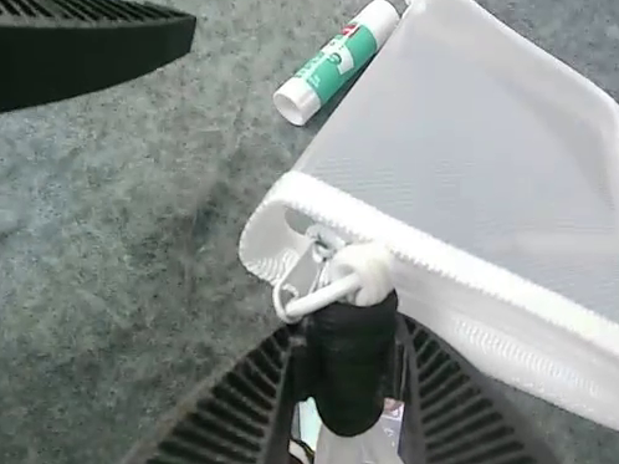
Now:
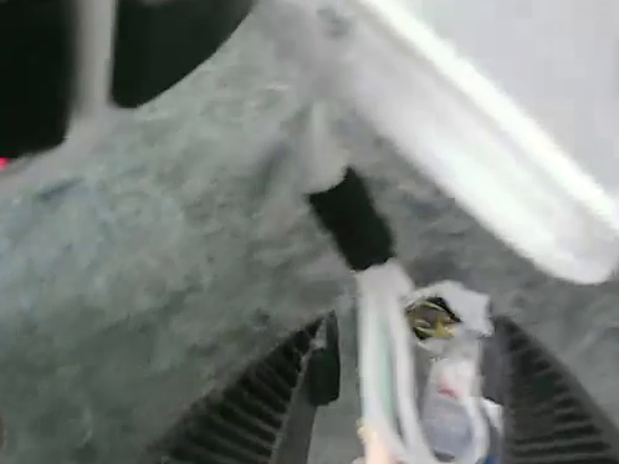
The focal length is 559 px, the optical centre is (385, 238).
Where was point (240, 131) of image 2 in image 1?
[183, 172]
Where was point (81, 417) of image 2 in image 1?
[29, 457]
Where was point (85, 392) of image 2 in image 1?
[32, 433]
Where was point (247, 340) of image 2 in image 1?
[196, 369]
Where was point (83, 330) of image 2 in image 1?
[30, 372]
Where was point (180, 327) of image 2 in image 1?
[126, 365]
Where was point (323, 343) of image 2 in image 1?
on the gripper
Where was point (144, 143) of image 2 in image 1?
[88, 188]
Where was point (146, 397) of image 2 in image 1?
[92, 435]
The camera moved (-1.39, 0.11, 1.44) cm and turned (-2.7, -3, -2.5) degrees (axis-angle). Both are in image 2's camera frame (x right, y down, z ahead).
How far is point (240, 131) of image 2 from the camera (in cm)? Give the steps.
Match in image 1: (183, 172)
Lens distortion: small
With the camera's turn undone = (183, 172) rotated by (2.7, 3, 2.5) degrees = (218, 138)
Shift in x = 218 - 240 = -22 px
Pixels from centre = 218 - 385 = -167 px
Depth = (focal length * move right - pixels from centre * move ahead) / shift = (559 * (-1.39) - (-167) * 1.44) / (-22) = (-777.01 - (-240.48)) / (-22) = -536.53 / (-22) = 24.4 cm
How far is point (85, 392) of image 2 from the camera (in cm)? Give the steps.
Match in image 1: (32, 433)
Lens distortion: small
With the camera's turn undone = (32, 433) rotated by (2.7, 3, 2.5) degrees = (69, 384)
Shift in x = 69 - 85 = -16 px
Pixels from centre = 69 - 385 = -316 px
Depth = (focal length * move right - pixels from centre * move ahead) / shift = (559 * (-1.39) - (-316) * 1.44) / (-16) = (-777.01 - (-455.04)) / (-16) = -321.97 / (-16) = 20.1 cm
